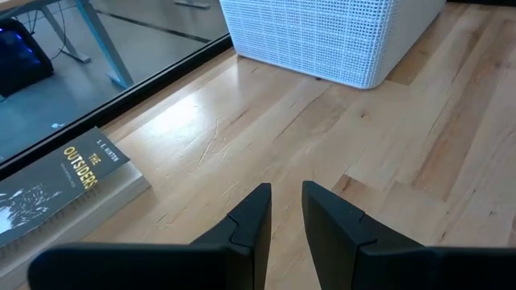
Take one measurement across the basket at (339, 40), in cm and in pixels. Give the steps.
Physical span ≈ 30.0 cm
Edges: (233, 44), (413, 44)
Span in the image = 413 - 233 = 180 px
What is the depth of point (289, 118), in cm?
34.5
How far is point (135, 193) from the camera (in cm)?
28.1
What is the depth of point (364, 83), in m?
0.356
